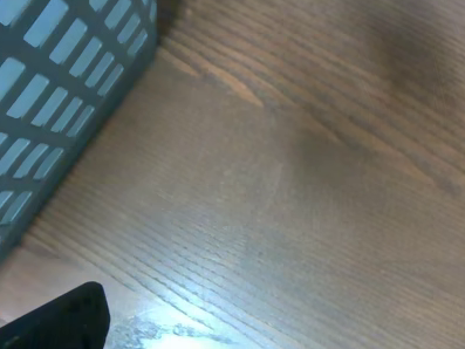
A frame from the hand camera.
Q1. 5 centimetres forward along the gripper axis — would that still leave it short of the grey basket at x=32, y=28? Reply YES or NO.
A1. YES

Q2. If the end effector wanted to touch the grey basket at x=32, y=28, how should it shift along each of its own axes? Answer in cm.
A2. left 11.8, up 5.4, forward 11.7

